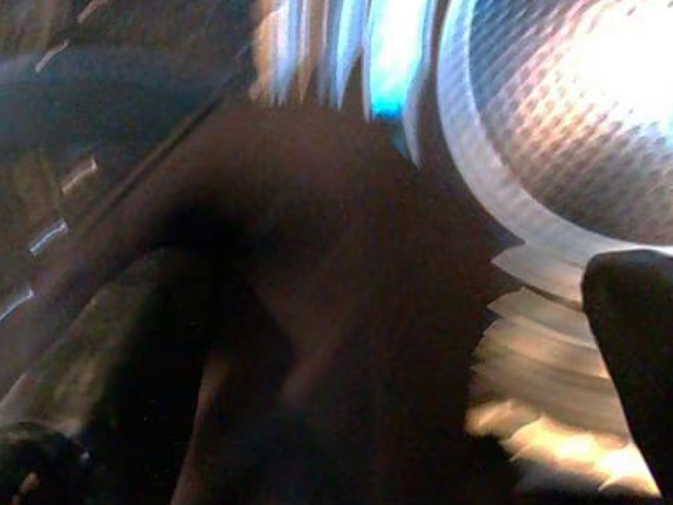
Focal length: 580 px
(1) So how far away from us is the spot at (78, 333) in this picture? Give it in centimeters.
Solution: It's roughly 6.1 cm from the lens.
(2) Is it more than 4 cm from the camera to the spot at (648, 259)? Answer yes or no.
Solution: yes
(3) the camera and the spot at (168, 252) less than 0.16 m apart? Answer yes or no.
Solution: yes
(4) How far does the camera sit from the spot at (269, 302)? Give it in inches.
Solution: Around 3.9 in.
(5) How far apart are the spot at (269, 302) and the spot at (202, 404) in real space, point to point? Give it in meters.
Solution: Just about 0.023 m.
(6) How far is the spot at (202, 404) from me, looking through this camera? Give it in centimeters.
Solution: It's roughly 8.1 cm from the lens.
